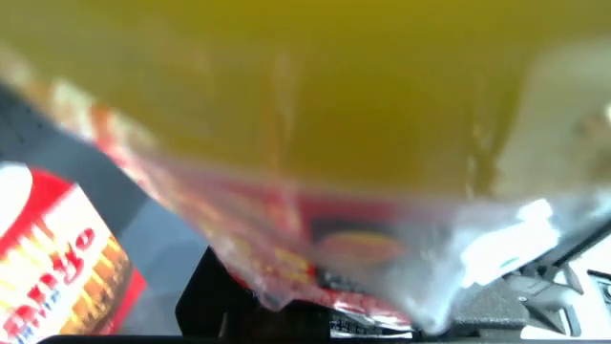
In this picture, how far from the camera is the spot at 86,159, in millimeters? A rough figure will do. Use a full sentence.
=> In camera coordinates, the spot at 86,159 has a depth of 354 millimeters.
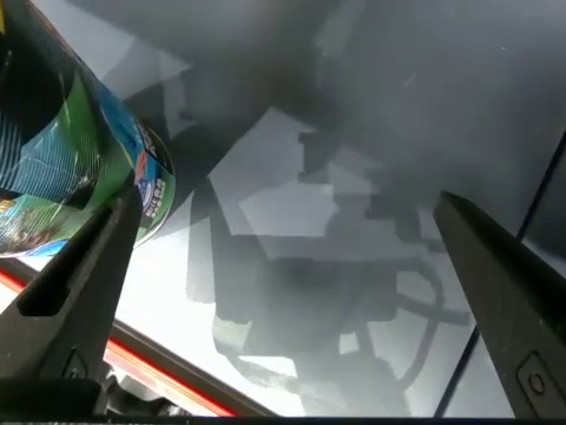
In this picture, how far from the camera is the spot at 153,320, in millimeters? A rough figure will do. Use a full sentence.
=> In camera coordinates, the spot at 153,320 has a depth of 187 millimeters.
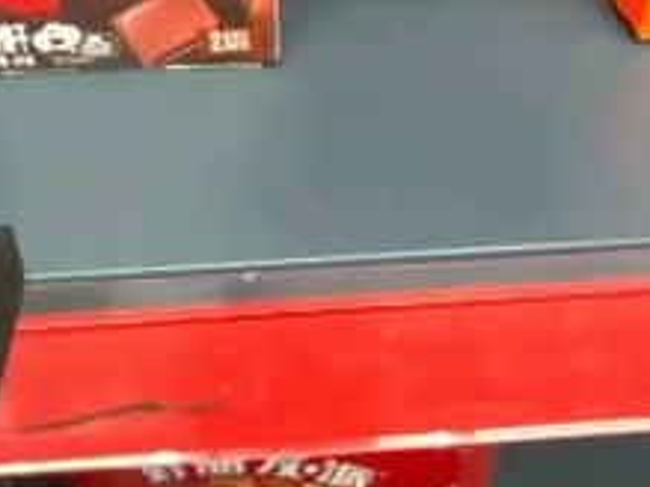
In this picture, how far from the camera is the spot at 360,247, in millimeters? A rough figure will do. Use a full sentence.
=> In camera coordinates, the spot at 360,247 has a depth of 233 millimeters.
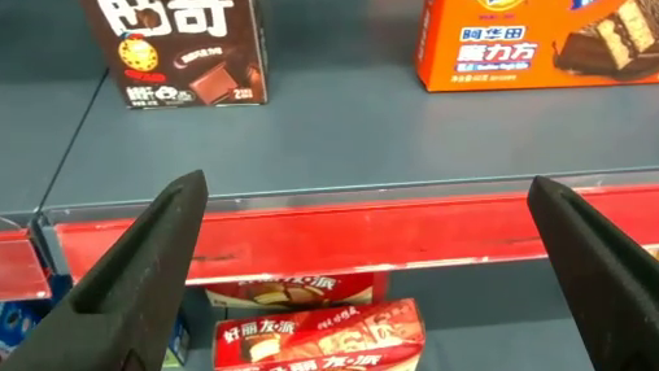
In this picture, how far from the camera is the spot at 321,300, in millimeters? A rough figure will do. Use a full sentence.
=> In camera coordinates, the spot at 321,300 has a depth of 577 millimeters.
